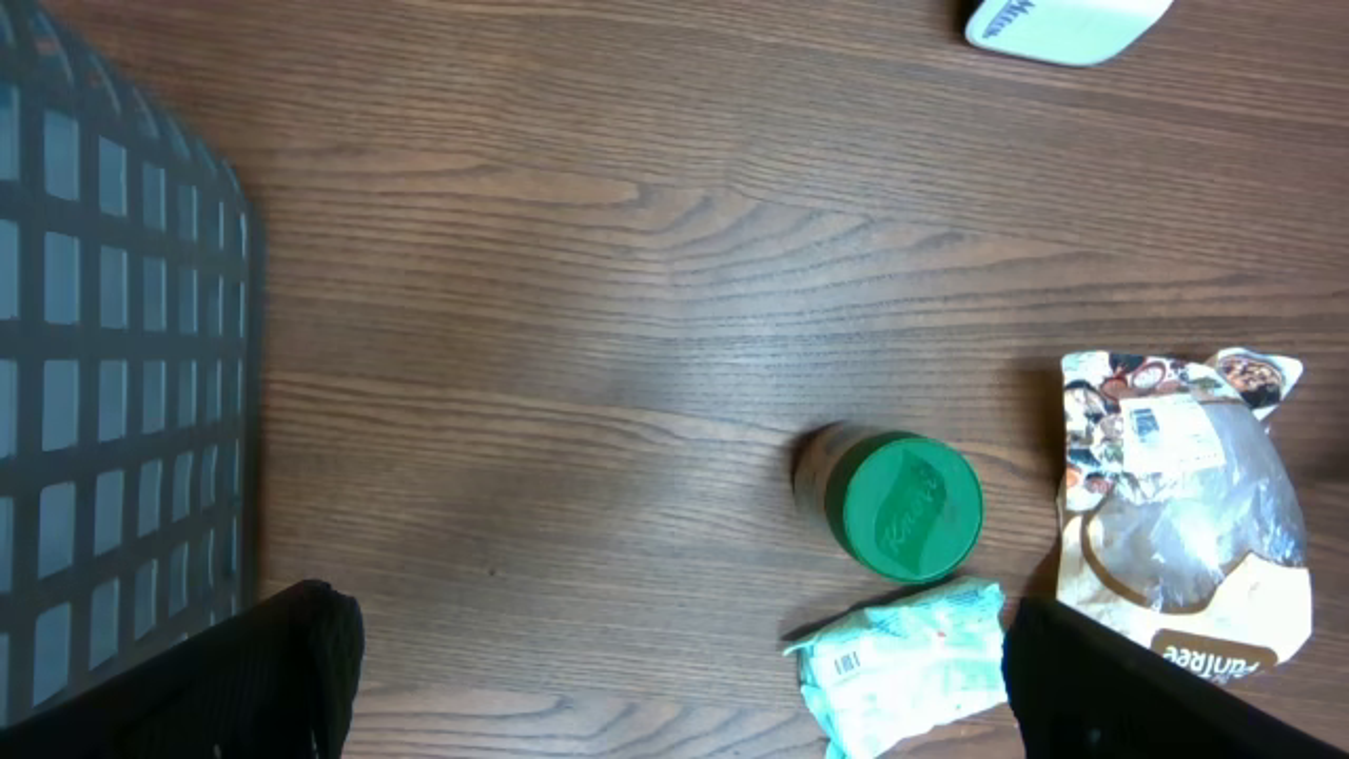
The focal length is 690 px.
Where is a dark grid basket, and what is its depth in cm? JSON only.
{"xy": [129, 222], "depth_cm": 22.0}
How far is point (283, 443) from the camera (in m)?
0.36
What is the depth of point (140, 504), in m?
0.23
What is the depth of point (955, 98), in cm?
38.7
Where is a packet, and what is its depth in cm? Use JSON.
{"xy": [1183, 568], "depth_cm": 35.4}
